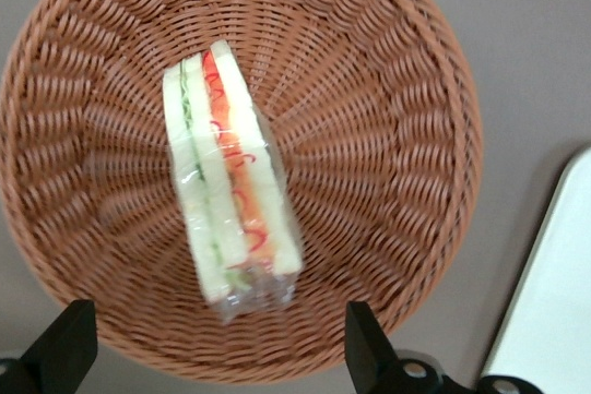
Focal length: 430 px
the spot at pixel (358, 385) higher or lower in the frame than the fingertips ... Lower.
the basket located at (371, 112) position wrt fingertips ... Right 9 cm, then up 7 cm, then forward 13 cm.
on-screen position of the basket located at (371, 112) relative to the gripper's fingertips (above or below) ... Above.
